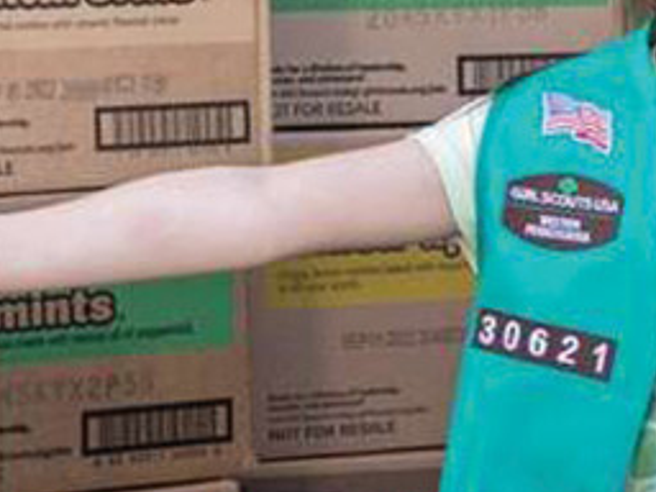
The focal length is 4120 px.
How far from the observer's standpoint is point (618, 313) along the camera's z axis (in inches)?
114

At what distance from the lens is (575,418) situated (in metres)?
2.91

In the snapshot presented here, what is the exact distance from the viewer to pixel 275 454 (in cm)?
404

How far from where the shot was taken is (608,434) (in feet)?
9.49

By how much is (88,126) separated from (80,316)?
0.79 feet

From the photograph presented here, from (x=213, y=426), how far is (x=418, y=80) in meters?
0.39

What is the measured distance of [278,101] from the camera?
395 cm

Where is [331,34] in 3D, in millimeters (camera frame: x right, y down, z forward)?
(5, -202, 3957)

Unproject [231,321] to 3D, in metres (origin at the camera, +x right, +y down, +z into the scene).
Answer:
(-0.09, 0.07, 3.87)

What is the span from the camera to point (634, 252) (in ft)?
9.55

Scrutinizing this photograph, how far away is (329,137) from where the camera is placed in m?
3.97

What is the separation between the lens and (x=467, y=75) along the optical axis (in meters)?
4.00

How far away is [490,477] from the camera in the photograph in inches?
115

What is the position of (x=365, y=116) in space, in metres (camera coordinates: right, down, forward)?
(0.04, -0.12, 3.97)

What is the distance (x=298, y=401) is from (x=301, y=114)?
0.29 meters
